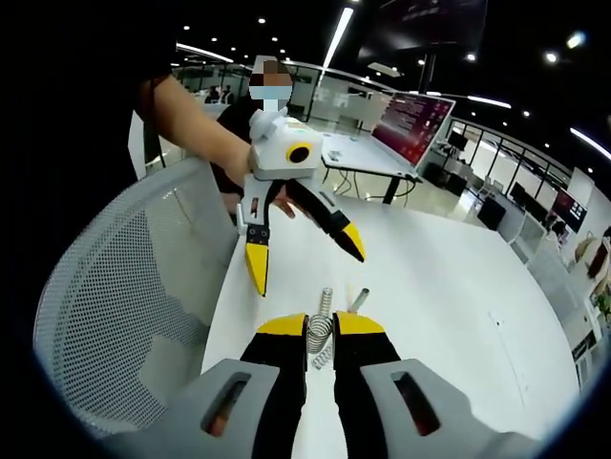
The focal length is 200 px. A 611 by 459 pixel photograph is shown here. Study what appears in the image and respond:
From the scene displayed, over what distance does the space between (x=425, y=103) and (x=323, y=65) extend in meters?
5.70

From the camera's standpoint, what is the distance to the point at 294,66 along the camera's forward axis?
4.46 m

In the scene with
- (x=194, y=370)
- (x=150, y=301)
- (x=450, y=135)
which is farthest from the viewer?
(x=450, y=135)

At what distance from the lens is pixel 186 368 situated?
0.18 meters

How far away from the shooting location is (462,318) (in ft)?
0.98

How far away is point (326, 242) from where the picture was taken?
423 millimetres

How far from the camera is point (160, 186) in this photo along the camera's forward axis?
8.13 inches

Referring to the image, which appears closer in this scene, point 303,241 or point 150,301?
point 150,301

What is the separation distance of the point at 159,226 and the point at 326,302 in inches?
10.12

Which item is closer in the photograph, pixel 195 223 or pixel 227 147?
pixel 227 147

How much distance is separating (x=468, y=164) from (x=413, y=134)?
18.857ft

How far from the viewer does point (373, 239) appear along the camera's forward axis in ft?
1.54

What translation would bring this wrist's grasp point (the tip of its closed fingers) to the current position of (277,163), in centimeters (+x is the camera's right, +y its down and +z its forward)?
(-4.2, -12.8, 7.9)

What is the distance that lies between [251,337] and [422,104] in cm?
69.2

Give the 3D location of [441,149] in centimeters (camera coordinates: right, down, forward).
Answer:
(326.2, -194.9, 417.8)

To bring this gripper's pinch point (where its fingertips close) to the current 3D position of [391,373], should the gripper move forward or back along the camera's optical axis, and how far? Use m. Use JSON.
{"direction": "back", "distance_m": 0.075}

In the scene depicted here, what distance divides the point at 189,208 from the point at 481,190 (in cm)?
605.1

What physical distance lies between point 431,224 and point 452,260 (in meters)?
0.18

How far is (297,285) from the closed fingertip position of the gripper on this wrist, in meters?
0.20

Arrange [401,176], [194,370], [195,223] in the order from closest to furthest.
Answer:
1. [194,370]
2. [195,223]
3. [401,176]

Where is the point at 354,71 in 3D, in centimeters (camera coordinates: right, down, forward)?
(114.1, -430.4, 437.1)

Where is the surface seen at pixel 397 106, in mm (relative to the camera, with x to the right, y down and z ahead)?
(297, -422, 585)

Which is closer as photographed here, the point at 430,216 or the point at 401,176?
the point at 401,176

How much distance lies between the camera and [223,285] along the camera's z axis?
0.28m

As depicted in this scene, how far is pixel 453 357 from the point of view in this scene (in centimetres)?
22.7

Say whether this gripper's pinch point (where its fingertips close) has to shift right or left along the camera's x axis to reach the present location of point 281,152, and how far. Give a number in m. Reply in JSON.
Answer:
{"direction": "left", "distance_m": 0.037}

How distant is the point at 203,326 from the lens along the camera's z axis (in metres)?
0.24
